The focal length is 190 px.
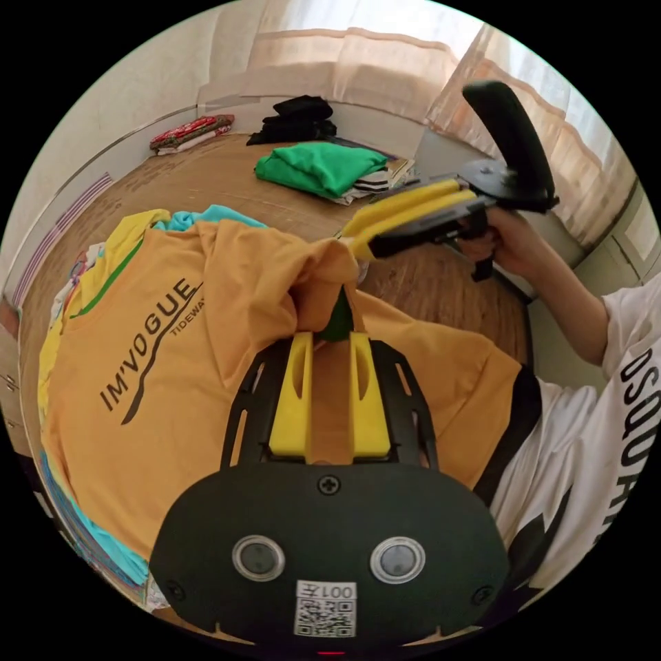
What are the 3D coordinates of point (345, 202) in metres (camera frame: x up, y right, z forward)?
(0.362, 0.031, 0.456)

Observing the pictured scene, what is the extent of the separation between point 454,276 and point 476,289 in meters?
0.203

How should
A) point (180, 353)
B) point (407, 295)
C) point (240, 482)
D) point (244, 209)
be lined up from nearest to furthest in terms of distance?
point (240, 482) → point (180, 353) → point (244, 209) → point (407, 295)

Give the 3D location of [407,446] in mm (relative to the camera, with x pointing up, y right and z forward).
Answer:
(-40, 27, 61)

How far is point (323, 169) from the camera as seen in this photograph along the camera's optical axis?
0.397 metres

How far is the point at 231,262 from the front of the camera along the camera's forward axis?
0.230 metres

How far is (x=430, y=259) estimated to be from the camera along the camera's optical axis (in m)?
1.251

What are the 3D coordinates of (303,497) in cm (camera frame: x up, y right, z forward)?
(-4.5, -0.8, 4.2)

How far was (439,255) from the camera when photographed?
4.233 feet

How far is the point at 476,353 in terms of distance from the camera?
19.3cm

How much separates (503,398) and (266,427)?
0.775 ft

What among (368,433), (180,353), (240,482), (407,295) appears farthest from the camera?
(407,295)

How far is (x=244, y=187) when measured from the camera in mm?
451

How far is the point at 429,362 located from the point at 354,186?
51.1cm

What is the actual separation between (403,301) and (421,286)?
21.2cm

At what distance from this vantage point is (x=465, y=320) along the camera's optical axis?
41.36 inches

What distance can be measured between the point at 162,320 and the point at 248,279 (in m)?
0.131

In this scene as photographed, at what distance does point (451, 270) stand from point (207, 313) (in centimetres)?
151.7

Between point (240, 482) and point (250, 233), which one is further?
point (250, 233)

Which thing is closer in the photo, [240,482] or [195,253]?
[240,482]

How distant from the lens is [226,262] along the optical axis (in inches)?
9.00

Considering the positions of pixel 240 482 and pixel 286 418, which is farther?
pixel 286 418

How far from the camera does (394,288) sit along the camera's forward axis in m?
1.073
